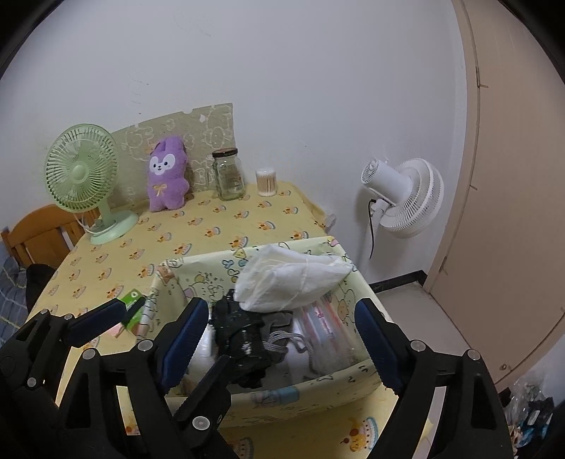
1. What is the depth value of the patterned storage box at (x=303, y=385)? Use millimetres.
107 millimetres
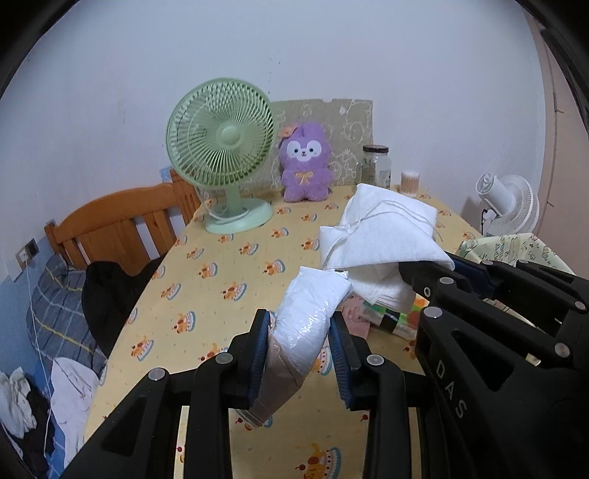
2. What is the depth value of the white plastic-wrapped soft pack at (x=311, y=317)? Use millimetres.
110 millimetres
